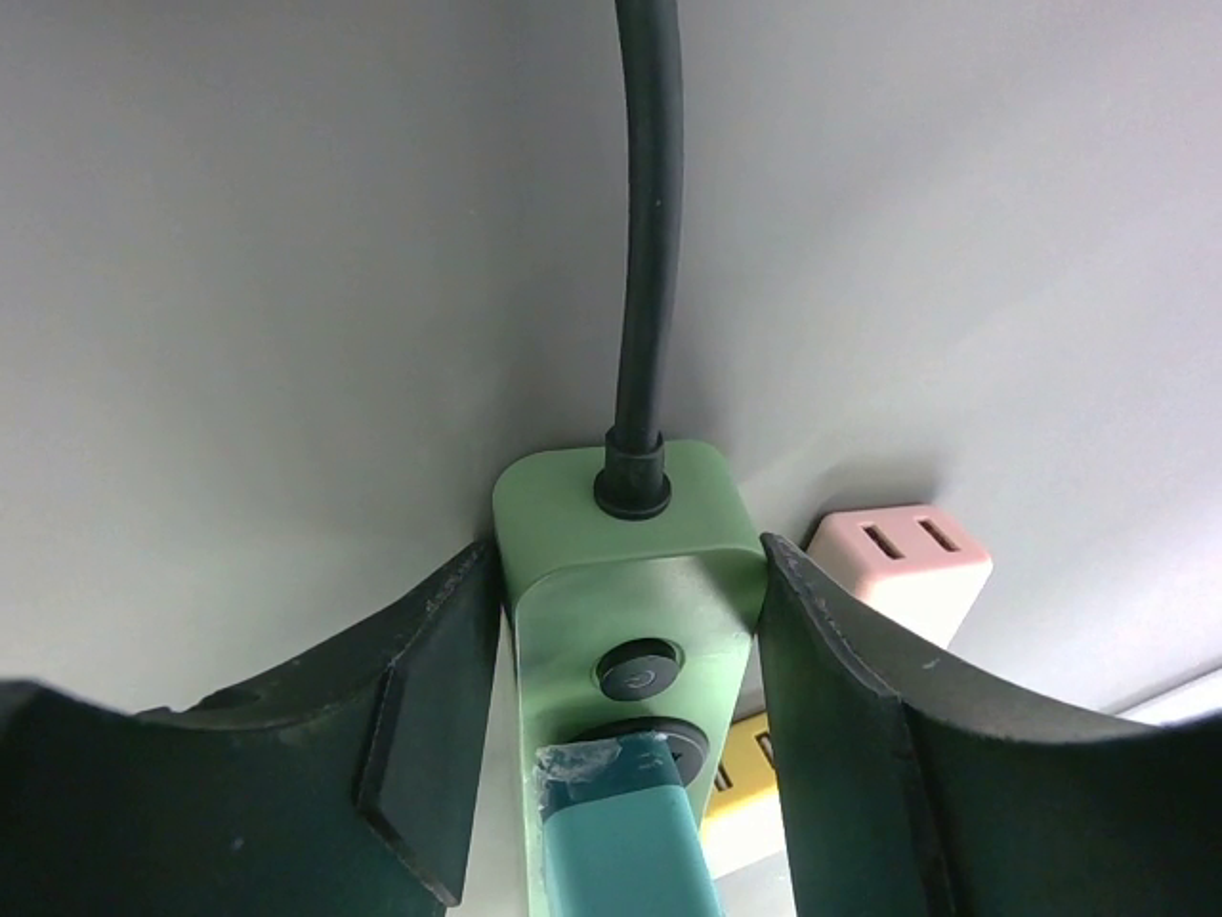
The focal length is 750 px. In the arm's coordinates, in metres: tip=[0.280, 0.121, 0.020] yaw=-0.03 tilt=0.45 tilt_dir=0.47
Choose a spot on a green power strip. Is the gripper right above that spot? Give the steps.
Green power strip: at (596, 581)
Going straight down, the gripper lands at: (625, 555)
Error right in the picture ~ -0.014 m
Error up in the picture ~ 0.020 m, ignoring height (the point only appears below the landing spot because of the viewpoint)
Picture right, in the arm's axes = (cos(yaw), sin(yaw)) = (cos(-0.03), sin(-0.03)) = (1.000, -0.030)
Picture up, in the arm's axes = (-sin(yaw), cos(yaw)) = (0.030, 1.000)
Move = error right * picture right + error up * picture up = -0.014 * (1.000, -0.030) + 0.020 * (0.030, 1.000) = (-0.013, 0.020) m
Target = tip + move = (0.280, 0.121) + (-0.013, 0.020) = (0.267, 0.141) m
Length of the move = sqrt((-0.013)**2 + 0.020**2) = 0.024 m
Lined up (within 0.02 m)? 0.024 >= 0.02, so no
